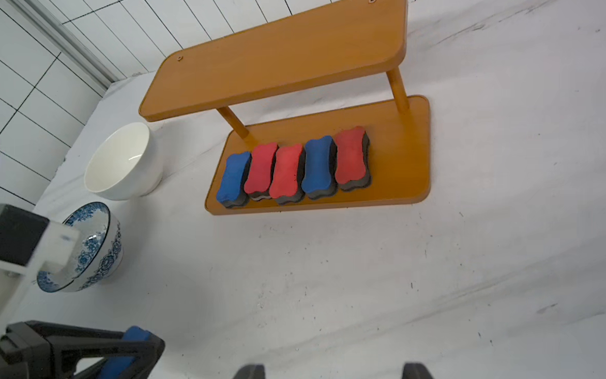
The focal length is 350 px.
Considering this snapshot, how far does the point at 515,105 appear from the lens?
36.1cm

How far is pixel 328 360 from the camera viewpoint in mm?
318

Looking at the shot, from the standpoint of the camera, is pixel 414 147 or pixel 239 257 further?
pixel 239 257

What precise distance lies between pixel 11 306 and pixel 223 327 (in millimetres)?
195

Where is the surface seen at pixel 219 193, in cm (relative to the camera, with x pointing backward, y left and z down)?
(-45.3, 10.4, 0.5)

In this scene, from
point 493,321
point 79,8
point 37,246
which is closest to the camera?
point 37,246

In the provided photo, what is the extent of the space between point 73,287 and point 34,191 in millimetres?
418

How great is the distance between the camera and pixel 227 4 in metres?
0.646

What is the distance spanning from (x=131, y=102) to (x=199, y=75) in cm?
45.6

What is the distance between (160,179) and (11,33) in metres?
0.476

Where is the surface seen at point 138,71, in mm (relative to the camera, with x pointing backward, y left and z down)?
(-844, 381, -258)

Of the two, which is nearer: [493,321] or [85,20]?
[493,321]

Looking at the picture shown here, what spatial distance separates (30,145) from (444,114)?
809mm

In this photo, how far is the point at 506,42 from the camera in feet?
1.345

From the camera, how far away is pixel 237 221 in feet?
1.501

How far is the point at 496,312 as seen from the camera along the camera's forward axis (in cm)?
27.5

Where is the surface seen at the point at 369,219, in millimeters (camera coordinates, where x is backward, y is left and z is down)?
(-372, -73, 31)

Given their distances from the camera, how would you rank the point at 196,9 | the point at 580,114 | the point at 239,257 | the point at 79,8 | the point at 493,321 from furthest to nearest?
the point at 79,8 → the point at 196,9 → the point at 239,257 → the point at 580,114 → the point at 493,321

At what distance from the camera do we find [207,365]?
0.370 meters

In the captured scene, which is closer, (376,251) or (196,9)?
(376,251)

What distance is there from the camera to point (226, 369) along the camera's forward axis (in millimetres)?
359

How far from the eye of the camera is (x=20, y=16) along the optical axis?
750 millimetres

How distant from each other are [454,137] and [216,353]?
334 mm
